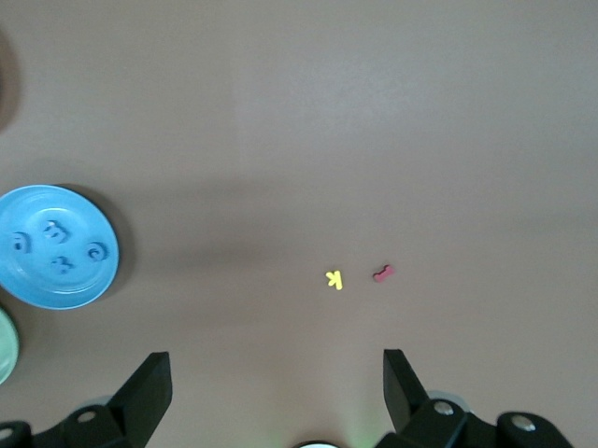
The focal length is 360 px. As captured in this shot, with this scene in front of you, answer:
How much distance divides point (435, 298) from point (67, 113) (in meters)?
0.647

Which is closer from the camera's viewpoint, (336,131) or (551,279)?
(336,131)

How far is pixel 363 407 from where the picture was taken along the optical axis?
2.196 feet

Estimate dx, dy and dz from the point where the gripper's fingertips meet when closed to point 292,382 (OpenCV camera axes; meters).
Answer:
(-0.004, 0.223, 0.486)

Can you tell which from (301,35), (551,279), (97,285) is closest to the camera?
(301,35)

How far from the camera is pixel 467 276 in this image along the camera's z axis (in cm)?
61.1

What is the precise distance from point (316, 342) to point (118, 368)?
351 millimetres

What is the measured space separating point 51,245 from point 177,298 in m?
0.209

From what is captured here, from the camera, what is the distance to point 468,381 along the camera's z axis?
0.664m

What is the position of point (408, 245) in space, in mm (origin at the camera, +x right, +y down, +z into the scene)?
(176, 32, 592)

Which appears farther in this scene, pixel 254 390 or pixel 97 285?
pixel 254 390

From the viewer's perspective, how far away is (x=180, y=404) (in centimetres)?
65.3

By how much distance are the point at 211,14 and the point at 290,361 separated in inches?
22.14

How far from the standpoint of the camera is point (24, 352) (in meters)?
0.615

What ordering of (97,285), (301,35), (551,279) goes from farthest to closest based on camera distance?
(551,279) → (97,285) → (301,35)

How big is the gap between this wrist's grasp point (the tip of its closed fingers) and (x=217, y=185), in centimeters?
42.7

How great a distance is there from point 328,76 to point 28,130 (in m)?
0.446

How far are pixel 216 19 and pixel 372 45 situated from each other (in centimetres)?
22.2

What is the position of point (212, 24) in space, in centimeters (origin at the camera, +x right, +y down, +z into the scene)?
(-12.3, -28.1, 50.1)

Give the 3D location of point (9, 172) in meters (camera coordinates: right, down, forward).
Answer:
(-0.437, -0.080, 0.538)

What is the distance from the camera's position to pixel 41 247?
56.1cm

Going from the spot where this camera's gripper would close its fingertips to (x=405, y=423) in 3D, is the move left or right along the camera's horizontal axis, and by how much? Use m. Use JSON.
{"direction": "right", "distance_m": 0.045}

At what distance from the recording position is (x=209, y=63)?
0.513 meters

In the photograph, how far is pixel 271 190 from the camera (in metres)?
0.562

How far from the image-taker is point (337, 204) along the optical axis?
571 mm

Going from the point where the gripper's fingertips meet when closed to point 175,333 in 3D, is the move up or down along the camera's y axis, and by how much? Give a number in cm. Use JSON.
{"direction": "down", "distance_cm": 12.6}

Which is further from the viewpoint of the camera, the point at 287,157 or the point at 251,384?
the point at 251,384
